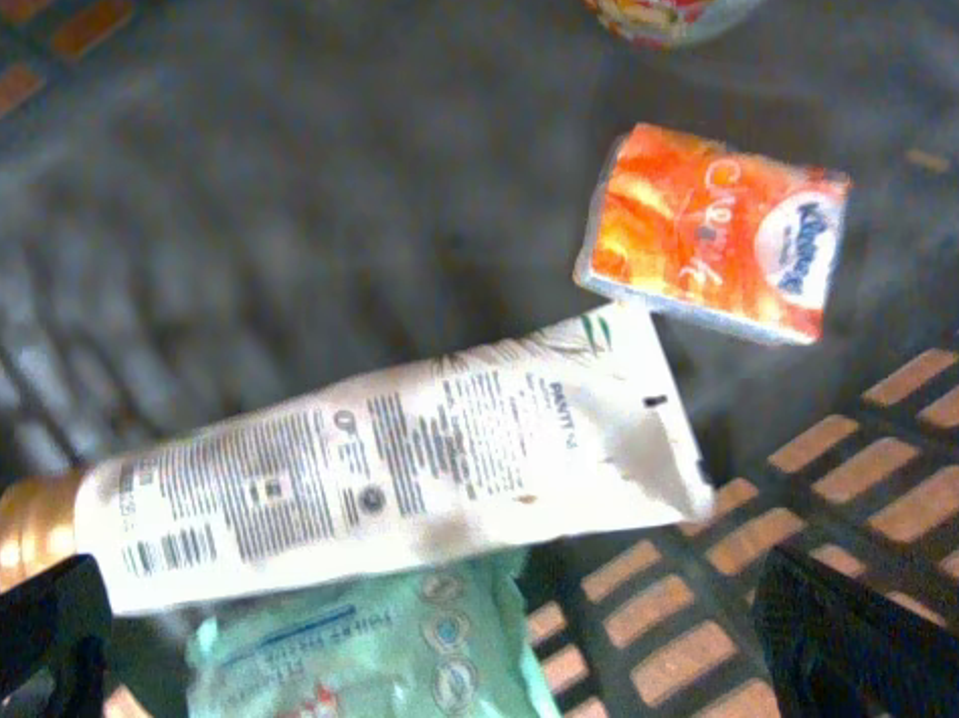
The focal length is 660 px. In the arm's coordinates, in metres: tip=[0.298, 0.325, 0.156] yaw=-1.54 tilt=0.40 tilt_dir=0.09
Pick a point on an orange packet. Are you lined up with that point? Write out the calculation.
Orange packet: at (715, 221)
Spot straight below the gripper: (442, 453)
Error right in the picture ~ 0.081 m
Error up in the picture ~ 0.070 m
Picture right, in the arm's axes = (cos(yaw), sin(yaw)) = (cos(-1.54), sin(-1.54)) = (0.031, -1.000)
Picture up, in the arm's axes = (-sin(yaw), cos(yaw)) = (1.000, 0.031)
Move = error right * picture right + error up * picture up = 0.081 * (0.031, -1.000) + 0.070 * (1.000, 0.031) = (0.073, -0.079) m
Target = tip + move = (0.298, 0.325) + (0.073, -0.079) = (0.371, 0.246) m
Distance to move = sqrt(0.073**2 + (-0.079)**2) = 0.108 m
Lined up (within 0.02 m)? 0.108 >= 0.02, so no
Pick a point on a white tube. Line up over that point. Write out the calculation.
White tube: at (512, 443)
Spot straight below the gripper: (442, 453)
Error right in the picture ~ 0.021 m
Error up in the picture ~ 0.002 m
Picture right, in the arm's axes = (cos(yaw), sin(yaw)) = (cos(-1.54), sin(-1.54)) = (0.031, -1.000)
Picture up, in the arm's axes = (-sin(yaw), cos(yaw)) = (1.000, 0.031)
Move = error right * picture right + error up * picture up = 0.021 * (0.031, -1.000) + 0.002 * (1.000, 0.031) = (0.003, -0.021) m
Target = tip + move = (0.298, 0.325) + (0.003, -0.021) = (0.301, 0.304) m
Distance to move = sqrt(0.003**2 + (-0.021)**2) = 0.021 m
Lined up before moving (within 0.02 m)? 0.021 >= 0.02, so no
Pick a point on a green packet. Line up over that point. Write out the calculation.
Green packet: at (401, 644)
Spot straight below the gripper: (442, 453)
Error right in the picture ~ -0.010 m
Error up in the picture ~ -0.052 m
Picture right, in the arm's axes = (cos(yaw), sin(yaw)) = (cos(-1.54), sin(-1.54)) = (0.031, -1.000)
Picture up, in the arm's axes = (-sin(yaw), cos(yaw)) = (1.000, 0.031)
Move = error right * picture right + error up * picture up = -0.010 * (0.031, -1.000) + (-0.052) * (1.000, 0.031) = (-0.052, 0.008) m
Target = tip + move = (0.298, 0.325) + (-0.052, 0.008) = (0.246, 0.333) m
Distance to move = sqrt((-0.052)**2 + 0.008**2) = 0.053 m
Lined up before moving (within 0.02 m)? 0.053 >= 0.02, so no
